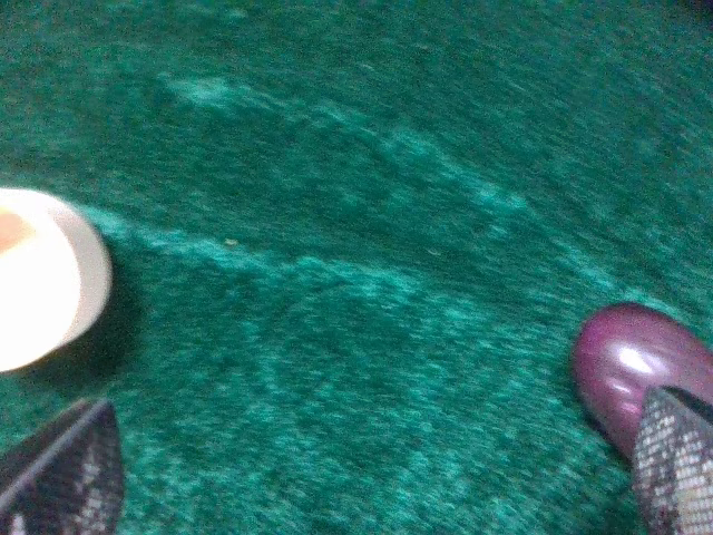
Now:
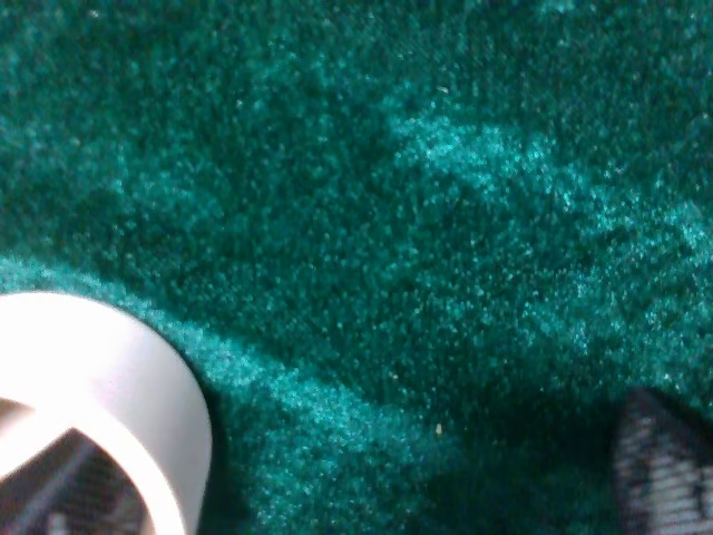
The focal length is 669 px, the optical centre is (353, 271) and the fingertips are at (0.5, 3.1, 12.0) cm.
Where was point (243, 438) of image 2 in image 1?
[131, 269]
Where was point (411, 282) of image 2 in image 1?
[201, 167]
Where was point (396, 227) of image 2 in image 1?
[184, 139]
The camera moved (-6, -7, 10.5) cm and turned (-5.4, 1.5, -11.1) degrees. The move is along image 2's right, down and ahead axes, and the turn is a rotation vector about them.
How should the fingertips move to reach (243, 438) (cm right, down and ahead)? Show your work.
In image 1: (131, 269)
Lens distortion: small
With the camera's turn undone = (131, 269) rotated by (5.4, -1.5, 11.1) degrees = (120, 161)
Disparity in y = 161 - 438 = -277 px
Pixels from centre = 161 - 271 = -110 px
Depth = (focal length * move down - pixels from centre * move ahead) / disparity = (669 * (-7) - (-110) * 10.5) / (-277) = (-4683 - (-1155)) / (-277) = -3528 / (-277) = 12.7 cm
Right of the camera = (x - centre x) * depth / focal length = (243 - 353) * 12.7 / 669 = -2.1 cm
Down from the camera = (y - centre y) * depth / focal length = (438 - 271) * 12.7 / 669 = 3.2 cm
Offset = (right, down, depth) - fingertips = (-2.1, 3.2, 12.7) - (0.5, 3.1, 12.0) = (-2.6, 0.1, 0.7) cm
Between the fingers? maybe
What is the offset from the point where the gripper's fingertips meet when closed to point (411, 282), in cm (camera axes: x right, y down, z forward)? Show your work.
In image 1: (201, 167)
Lens distortion: small
With the camera's turn undone = (201, 167) rotated by (5.4, -1.5, 11.1) degrees = (209, 71)
Disparity in y = 71 - 282 = -211 px
Pixels from centre = 71 - 271 = -200 px
Depth = (focal length * move down - pixels from centre * move ahead) / disparity = (669 * (-7) - (-200) * 10.5) / (-211) = (-4683 - (-2100)) / (-211) = -2583 / (-211) = 12.2 cm
Right of the camera = (x - centre x) * depth / focal length = (411 - 353) * 12.2 / 669 = 1.1 cm
Down from the camera = (y - centre y) * depth / focal length = (282 - 271) * 12.2 / 669 = 0.2 cm
Offset = (right, down, depth) - fingertips = (1.1, 0.2, 12.2) - (0.5, 3.1, 12.0) = (0.6, -2.9, 0.2) cm
Between the fingers? no
